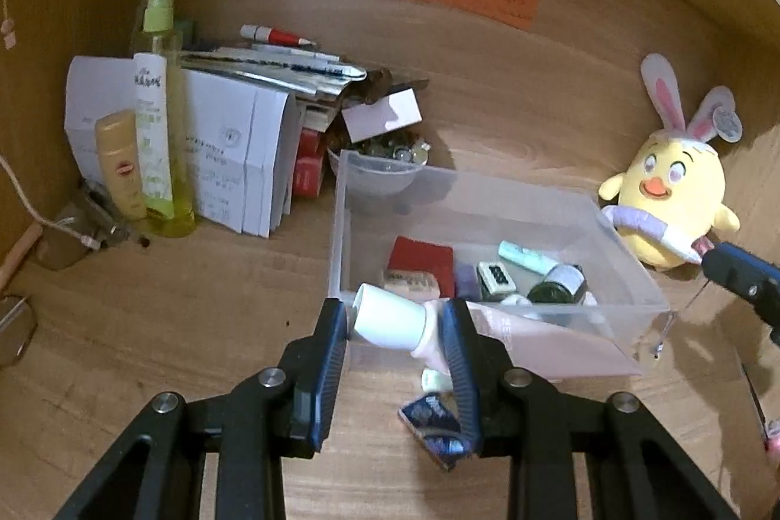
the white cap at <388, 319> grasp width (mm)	24
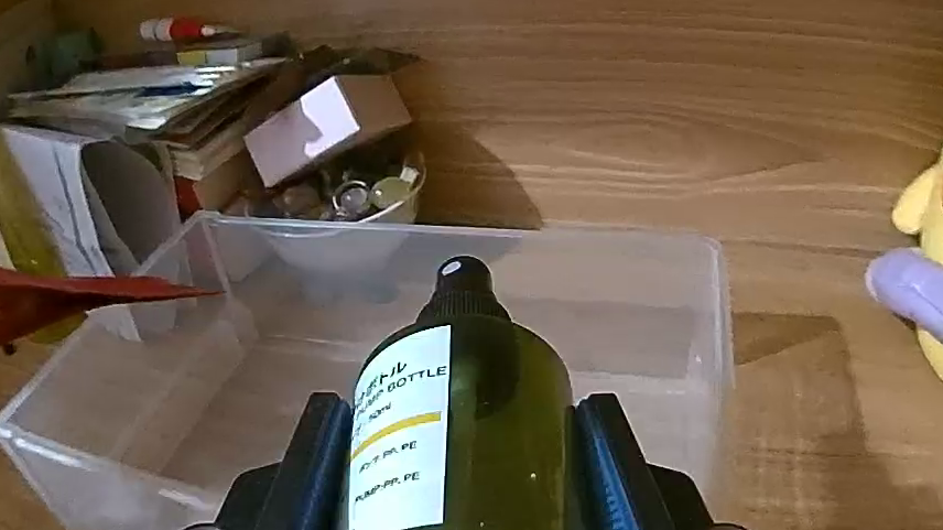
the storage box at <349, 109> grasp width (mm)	38
